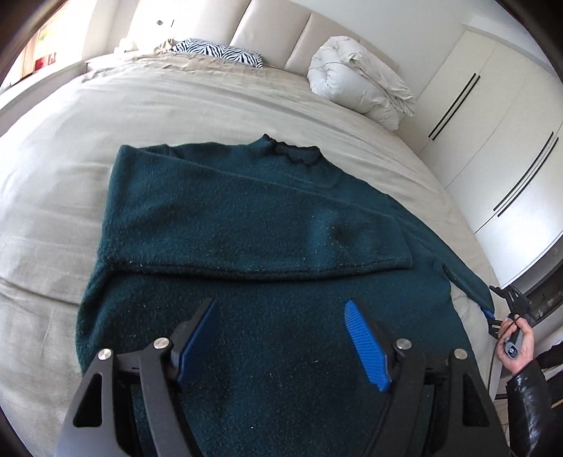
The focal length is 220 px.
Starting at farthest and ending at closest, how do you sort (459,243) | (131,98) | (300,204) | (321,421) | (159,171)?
(459,243) > (131,98) > (300,204) > (159,171) > (321,421)

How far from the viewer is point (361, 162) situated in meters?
0.54

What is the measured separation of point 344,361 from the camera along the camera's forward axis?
164mm

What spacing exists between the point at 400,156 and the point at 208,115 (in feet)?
2.70

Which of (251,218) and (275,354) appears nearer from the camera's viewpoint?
(275,354)

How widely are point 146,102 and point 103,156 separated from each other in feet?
0.75

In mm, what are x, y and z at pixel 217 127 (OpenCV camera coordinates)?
(-121, -225, 365)

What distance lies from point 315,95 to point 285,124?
653 mm

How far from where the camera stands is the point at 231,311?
0.15m

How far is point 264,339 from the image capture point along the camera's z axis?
0.15 m

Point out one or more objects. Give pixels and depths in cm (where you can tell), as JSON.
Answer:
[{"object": "dark teal knit sweater", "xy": [246, 218], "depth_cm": 21.7}, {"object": "beige-sheeted bed", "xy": [52, 183]}, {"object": "zebra-print pillow", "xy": [218, 52]}, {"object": "rolled white duvet", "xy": [358, 88], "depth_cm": 88.8}]

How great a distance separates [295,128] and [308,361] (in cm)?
52.7

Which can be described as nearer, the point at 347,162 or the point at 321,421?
the point at 321,421

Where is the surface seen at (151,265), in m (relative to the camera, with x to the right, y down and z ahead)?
(-0.095, 0.017, 0.139)

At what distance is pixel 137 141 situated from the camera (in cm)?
25.8

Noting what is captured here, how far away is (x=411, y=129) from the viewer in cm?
171.0

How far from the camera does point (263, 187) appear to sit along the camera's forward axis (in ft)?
0.83

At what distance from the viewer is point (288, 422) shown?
0.380 feet
